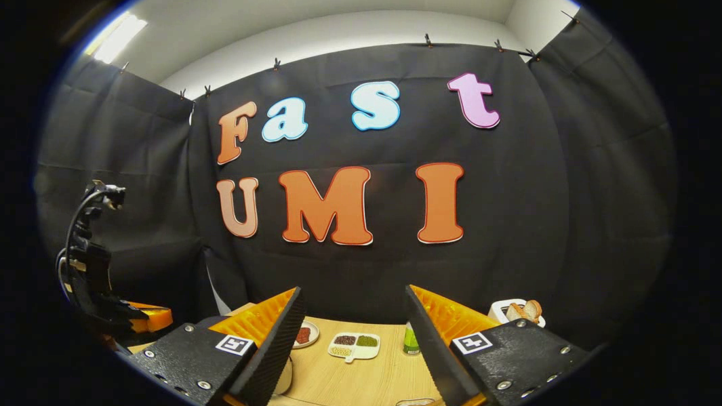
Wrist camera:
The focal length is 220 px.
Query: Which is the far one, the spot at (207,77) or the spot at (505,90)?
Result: the spot at (207,77)
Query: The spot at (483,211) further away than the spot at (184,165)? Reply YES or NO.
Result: NO
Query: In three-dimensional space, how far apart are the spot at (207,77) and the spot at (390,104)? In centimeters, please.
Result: approx. 132.8 cm
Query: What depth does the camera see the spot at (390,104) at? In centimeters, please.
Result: approx. 73.7 cm
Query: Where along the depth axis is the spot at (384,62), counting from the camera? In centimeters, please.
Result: approx. 74.1 cm
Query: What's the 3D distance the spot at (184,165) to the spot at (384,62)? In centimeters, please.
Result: approx. 113.6 cm
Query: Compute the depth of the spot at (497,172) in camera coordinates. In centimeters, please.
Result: approx. 66.1 cm
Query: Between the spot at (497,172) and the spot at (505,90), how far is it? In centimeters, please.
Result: approx. 42.4 cm
